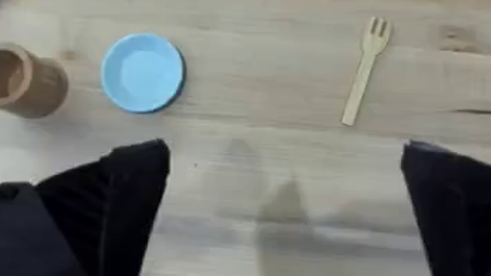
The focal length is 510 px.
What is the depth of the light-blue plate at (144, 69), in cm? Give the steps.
True span ≈ 7.9 cm
Edge pixels: (101, 72), (183, 72)
Apparent span = 183 - 101 = 82 px
Distance from the camera = focal length * true span / apparent span = 510 * 7.9 / 82 = 49.1 cm
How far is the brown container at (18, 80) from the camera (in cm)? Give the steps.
True span ≈ 5.3 cm
Edge pixels: (6, 110), (30, 54)
Apparent span = sqrt((30 - 6)^2 + (110 - 54)^2) = 61 px
Distance from the camera = focal length * true span / apparent span = 510 * 5.3 / 61 = 44.3 cm
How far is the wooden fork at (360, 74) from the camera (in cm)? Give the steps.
True span ≈ 10.9 cm
Edge pixels: (342, 120), (383, 20)
Apparent span = sqrt((383 - 342)^2 + (120 - 20)^2) = 108 px
Distance from the camera = focal length * true span / apparent span = 510 * 10.9 / 108 = 51.5 cm
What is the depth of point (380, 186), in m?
0.479
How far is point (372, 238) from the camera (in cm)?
47.0
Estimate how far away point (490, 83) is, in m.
0.494
